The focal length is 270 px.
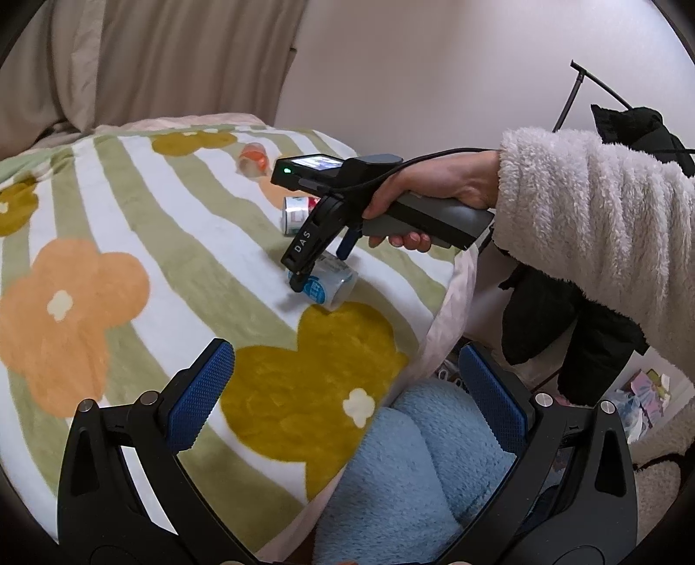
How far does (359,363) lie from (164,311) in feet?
0.79

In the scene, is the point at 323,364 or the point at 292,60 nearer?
the point at 323,364

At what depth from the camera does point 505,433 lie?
66 mm

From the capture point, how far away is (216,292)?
301 mm

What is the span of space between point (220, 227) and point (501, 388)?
422mm

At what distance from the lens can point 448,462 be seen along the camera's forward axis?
28.4cm

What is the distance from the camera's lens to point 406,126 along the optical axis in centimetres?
78.4

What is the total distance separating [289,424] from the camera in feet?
0.75

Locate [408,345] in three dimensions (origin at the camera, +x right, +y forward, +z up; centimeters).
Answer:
(9.6, 37.0, -10.0)

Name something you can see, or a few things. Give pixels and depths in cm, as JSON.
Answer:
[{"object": "flowery blanket", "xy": [130, 243], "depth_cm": 29.9}, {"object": "cup", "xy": [332, 286], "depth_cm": 32.2}]

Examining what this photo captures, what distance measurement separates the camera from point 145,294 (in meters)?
0.26

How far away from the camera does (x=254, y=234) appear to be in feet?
1.34

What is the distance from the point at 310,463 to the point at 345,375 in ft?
0.37

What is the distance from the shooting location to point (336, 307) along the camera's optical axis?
345mm

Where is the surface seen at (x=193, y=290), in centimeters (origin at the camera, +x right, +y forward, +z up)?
(-18.2, 29.0, -1.7)

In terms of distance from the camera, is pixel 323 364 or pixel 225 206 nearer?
pixel 323 364

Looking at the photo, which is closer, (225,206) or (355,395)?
(355,395)

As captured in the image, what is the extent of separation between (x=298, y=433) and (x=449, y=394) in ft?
0.79
